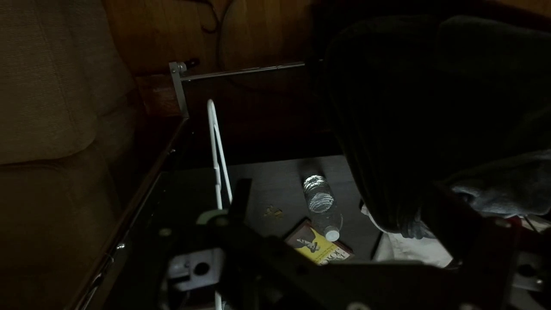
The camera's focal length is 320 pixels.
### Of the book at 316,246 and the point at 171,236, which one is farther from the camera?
the book at 316,246

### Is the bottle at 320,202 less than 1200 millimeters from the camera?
yes

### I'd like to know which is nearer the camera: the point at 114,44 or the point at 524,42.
the point at 524,42

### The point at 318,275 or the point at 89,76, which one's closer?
the point at 318,275

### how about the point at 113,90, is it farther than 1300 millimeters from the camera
no

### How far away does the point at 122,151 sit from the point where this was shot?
approximately 954 millimeters

